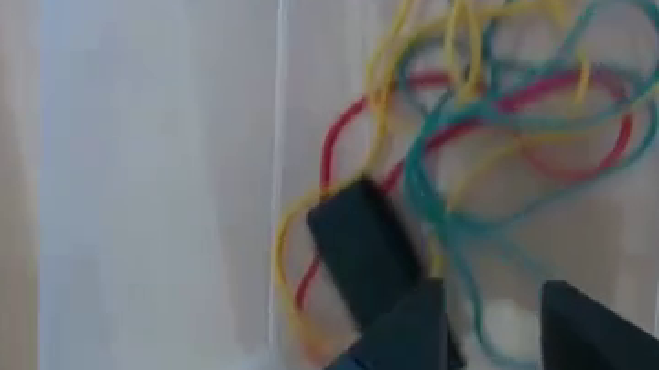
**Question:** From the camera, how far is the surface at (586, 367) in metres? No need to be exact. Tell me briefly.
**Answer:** 0.08m.

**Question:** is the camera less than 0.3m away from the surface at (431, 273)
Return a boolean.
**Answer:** True

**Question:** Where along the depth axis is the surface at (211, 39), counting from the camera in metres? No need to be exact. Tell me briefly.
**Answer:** Roughly 0.20m.

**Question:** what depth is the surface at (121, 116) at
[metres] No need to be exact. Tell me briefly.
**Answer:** It's about 0.21m away.

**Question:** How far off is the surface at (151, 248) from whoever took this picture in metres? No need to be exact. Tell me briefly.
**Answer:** The depth is 0.21m.

